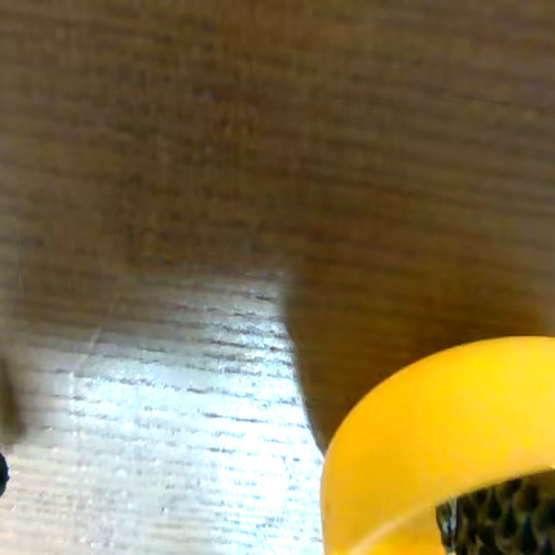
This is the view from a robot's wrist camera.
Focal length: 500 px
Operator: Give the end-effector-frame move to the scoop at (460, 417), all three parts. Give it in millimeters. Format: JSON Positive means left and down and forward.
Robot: {"left_mm": -34, "down_mm": -25, "forward_mm": -18}
